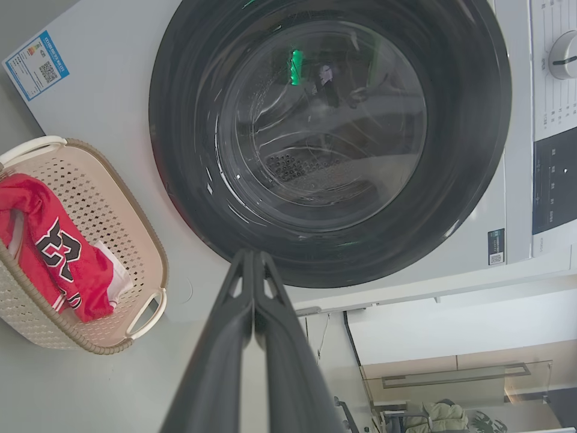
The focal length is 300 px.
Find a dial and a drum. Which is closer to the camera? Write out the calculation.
Dial: pixel (574, 54), depth ≈ 30.8 cm
Drum: pixel (306, 171), depth ≈ 48.0 cm
Compare the depths: 30.8 < 48.0
Answer: dial
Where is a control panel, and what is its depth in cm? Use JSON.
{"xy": [561, 177], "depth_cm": 37.7}
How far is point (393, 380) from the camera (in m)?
3.103
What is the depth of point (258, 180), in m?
0.496
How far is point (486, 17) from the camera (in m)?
0.292
